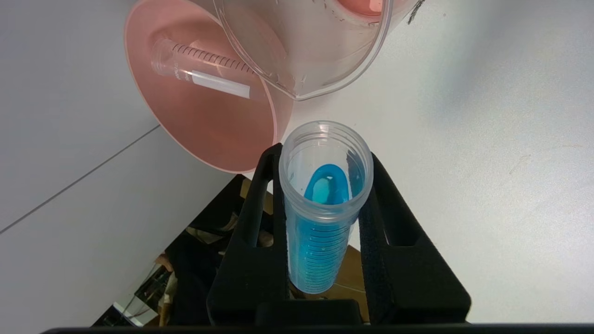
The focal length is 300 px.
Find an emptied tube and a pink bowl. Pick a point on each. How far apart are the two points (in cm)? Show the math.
Emptied tube: pixel (217, 72), depth: about 24.8 cm
Pink bowl: pixel (225, 126), depth: about 30.5 cm
Gap across the image: about 3.8 cm
Depth gap = 30.5 - 24.8 = 5.7 cm
Total distance = sqrt(gap across the image^2 + depth gap^2) = sqrt(3.8^2 + 5.7^2) = 6.9 cm
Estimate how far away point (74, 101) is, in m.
0.301
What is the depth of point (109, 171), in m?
0.403
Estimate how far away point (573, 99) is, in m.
0.178
